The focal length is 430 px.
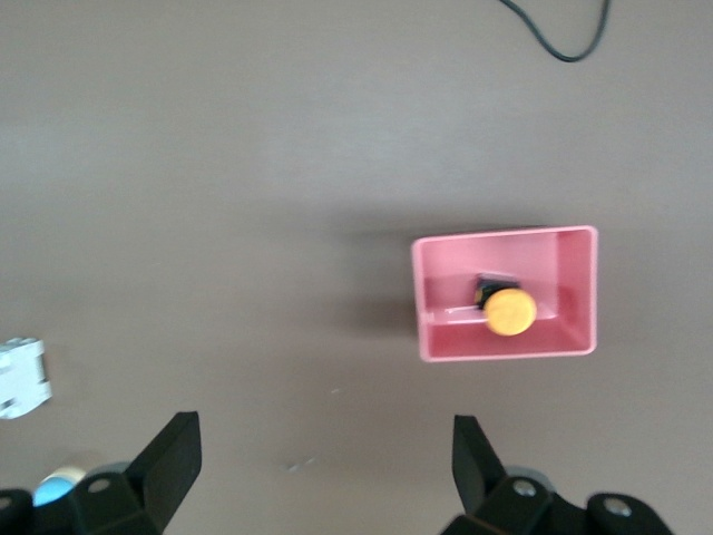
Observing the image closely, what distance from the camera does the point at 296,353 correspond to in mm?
466

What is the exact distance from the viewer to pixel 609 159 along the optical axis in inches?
15.48

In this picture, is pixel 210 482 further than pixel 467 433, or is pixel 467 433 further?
pixel 210 482

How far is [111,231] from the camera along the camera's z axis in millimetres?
464

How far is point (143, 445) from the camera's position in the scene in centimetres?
51.2

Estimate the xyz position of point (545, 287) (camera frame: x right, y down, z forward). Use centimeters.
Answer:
(18.2, 1.7, 42.1)

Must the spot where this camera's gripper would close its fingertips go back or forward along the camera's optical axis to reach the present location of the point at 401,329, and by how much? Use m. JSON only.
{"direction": "forward", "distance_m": 0.284}

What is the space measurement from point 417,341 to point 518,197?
174 millimetres

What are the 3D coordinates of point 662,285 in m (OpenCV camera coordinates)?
(0.290, 0.016, 0.409)

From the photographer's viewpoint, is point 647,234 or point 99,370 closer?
point 647,234

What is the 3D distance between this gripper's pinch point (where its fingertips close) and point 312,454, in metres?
0.36

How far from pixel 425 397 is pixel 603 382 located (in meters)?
0.18

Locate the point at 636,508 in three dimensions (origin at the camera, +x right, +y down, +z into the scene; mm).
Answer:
(61, 53, 95)

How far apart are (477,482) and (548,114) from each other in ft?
1.21

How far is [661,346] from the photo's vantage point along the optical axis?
0.42 meters

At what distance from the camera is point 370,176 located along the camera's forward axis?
0.42 meters

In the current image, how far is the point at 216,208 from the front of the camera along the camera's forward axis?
44.6 centimetres

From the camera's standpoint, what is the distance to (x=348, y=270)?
0.44 m

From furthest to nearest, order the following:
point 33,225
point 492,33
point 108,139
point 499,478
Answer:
1. point 33,225
2. point 108,139
3. point 492,33
4. point 499,478

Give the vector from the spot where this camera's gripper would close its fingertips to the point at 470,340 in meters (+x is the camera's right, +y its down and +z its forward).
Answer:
(0.114, 0.007, 0.238)

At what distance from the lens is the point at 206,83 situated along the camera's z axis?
1.386ft

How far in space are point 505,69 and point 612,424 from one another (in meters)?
0.37

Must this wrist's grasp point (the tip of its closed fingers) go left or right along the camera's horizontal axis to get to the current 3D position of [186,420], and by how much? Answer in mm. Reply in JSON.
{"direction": "left", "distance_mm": 45}

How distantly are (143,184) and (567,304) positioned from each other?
443mm

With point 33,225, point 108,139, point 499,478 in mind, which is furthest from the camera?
point 33,225

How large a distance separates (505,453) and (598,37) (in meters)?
0.41

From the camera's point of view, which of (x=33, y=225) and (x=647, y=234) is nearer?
(x=647, y=234)
